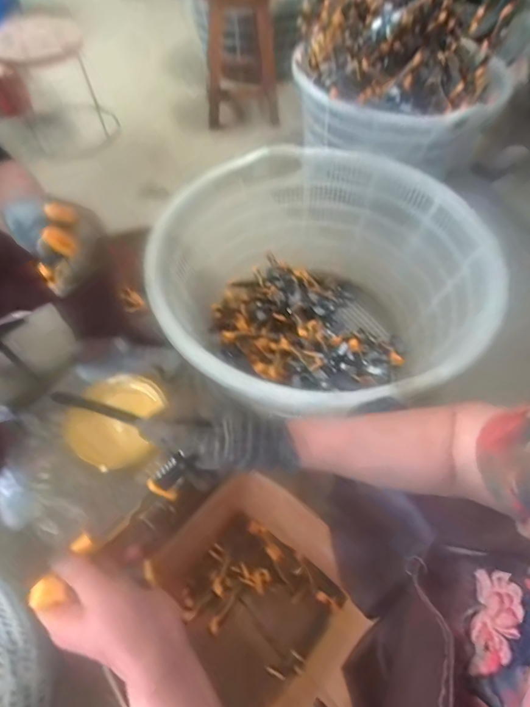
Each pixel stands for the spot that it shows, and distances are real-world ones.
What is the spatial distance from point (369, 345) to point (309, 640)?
594mm

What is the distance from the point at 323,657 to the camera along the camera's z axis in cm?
57.5

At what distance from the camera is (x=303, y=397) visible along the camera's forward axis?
21.40 inches

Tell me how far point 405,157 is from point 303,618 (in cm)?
109.4

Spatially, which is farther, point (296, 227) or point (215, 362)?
point (296, 227)

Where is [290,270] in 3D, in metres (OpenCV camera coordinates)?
(0.068, -0.217, 0.996)

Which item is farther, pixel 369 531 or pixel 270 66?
pixel 270 66

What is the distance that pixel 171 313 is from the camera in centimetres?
63.8

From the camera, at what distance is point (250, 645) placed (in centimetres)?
63.5

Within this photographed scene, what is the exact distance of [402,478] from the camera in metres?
0.387

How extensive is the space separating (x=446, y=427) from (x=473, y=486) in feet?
0.197

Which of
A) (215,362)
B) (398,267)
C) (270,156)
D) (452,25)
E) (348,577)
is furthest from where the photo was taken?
(452,25)

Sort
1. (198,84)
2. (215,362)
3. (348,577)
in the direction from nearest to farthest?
1. (348,577)
2. (215,362)
3. (198,84)

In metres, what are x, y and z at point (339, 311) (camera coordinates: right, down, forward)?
(0.193, -0.108, 0.978)

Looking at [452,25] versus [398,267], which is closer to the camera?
[398,267]

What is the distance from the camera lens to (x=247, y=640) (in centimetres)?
63.9

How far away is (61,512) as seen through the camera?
46.7 centimetres

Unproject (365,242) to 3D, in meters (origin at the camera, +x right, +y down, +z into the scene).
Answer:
(0.256, -0.281, 0.962)

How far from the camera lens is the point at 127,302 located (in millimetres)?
1012

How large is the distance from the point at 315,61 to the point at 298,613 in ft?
4.772

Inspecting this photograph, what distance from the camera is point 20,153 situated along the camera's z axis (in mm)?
1504

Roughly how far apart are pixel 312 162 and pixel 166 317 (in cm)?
53.3

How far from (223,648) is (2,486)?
52.0 cm
